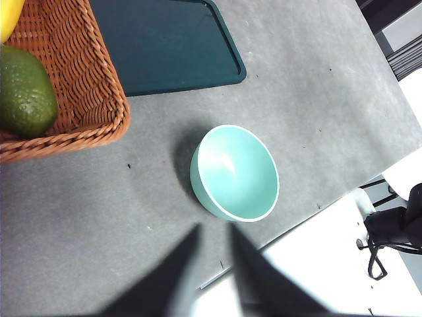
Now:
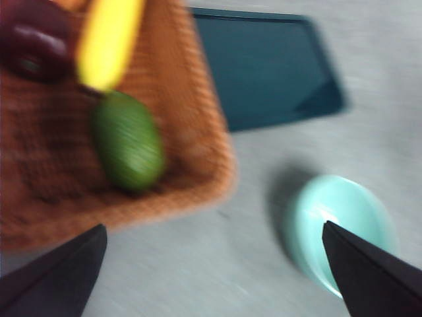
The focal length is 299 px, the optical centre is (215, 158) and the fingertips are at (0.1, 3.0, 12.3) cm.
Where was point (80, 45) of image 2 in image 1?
out of view
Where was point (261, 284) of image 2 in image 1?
[167, 222]
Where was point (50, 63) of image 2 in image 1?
out of view
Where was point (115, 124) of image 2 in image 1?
[4, 71]
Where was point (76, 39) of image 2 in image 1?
out of view
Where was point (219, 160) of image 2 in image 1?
[116, 107]
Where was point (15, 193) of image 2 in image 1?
out of view
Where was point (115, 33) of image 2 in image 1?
out of view
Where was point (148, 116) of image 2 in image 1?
[39, 66]
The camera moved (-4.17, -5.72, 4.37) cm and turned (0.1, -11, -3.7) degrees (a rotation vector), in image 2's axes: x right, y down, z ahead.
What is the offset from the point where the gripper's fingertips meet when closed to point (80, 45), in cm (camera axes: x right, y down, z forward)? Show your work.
Same point in image 1: out of view, so can't triangulate
Depth ≈ 26.5 cm
Right of the camera = (x − centre x) × depth ÷ focal length = (80 − 215) × 26.5 ÷ 299 = -12.0 cm
Down from the camera = (y − centre y) × depth ÷ focal length = (45 − 158) × 26.5 ÷ 299 = -10.0 cm
Offset = (right, down, depth) − fingertips = (-12.0, -10.0, 26.5) − (0.1, 3.0, 12.3) = (-12.1, -13.0, 14.2) cm
Is that point where the fingertips would close? no
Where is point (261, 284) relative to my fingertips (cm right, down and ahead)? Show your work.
Same point in image 1: (167, 222)
Lens distortion: small
With the camera's turn undone = (167, 222) rotated by (-0.1, 11, 3.7) degrees = (221, 220)
Parallax in y = 220 − 284 = -64 px
Pixels from centre = 220 − 158 = 62 px
Depth = (focal length × move down − pixels from centre × move ahead) ÷ parallax = (299 × (-5.72) − 62 × 4.37) ÷ (-64) = (-1710.28 − 270.94) ÷ (-64) = -1981.22 ÷ (-64) = 31.0 cm
Right of the camera = (x − centre x) × depth ÷ focal length = (261 − 215) × 31.0 ÷ 299 = 4.8 cm
Down from the camera = (y − centre y) × depth ÷ focal length = (284 − 158) × 31.0 ÷ 299 = 13.1 cm
Offset = (right, down, depth) − fingertips = (4.8, 13.1, 31.0) − (0.1, 3.0, 12.3) = (4.7, 10.1, 18.7) cm
Is that point where the fingertips would close? no
